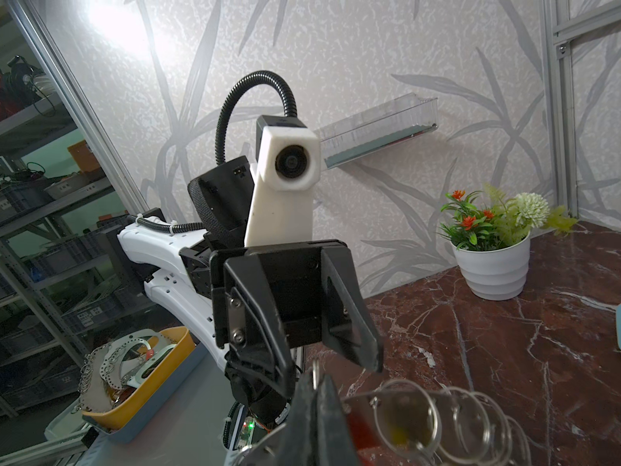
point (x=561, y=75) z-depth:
57 centimetres
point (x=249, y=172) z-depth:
25 centimetres
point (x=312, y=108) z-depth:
62 centimetres
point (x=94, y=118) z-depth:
63 centimetres
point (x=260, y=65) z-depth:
60 centimetres
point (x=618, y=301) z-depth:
41 centimetres
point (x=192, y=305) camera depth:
40 centimetres
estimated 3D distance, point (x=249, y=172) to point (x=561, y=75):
73 centimetres
